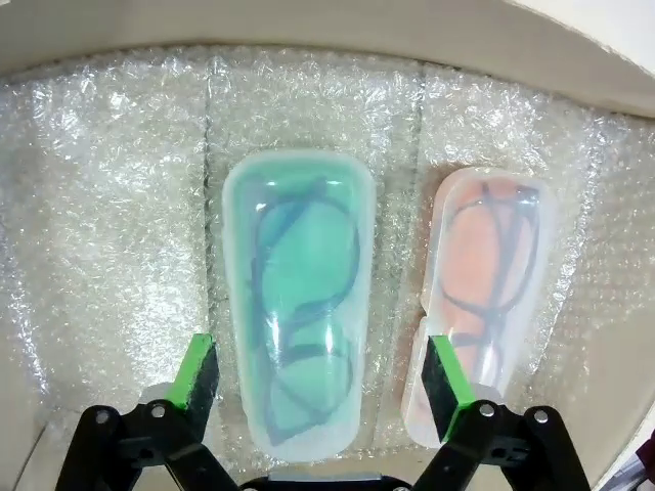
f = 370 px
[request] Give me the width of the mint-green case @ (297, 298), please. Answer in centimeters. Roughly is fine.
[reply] 7
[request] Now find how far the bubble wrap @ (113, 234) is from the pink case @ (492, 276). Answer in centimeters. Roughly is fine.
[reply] 18
